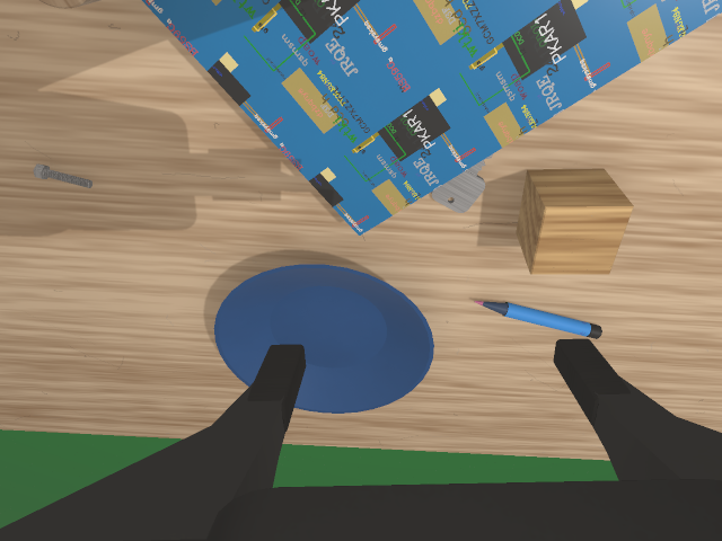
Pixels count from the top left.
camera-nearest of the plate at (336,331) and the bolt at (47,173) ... The bolt
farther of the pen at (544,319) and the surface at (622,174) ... The pen at (544,319)
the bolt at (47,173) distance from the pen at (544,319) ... 13.0 inches
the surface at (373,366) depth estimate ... 14.2 inches
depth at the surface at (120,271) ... 12.8 inches
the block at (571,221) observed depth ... 8.7 inches
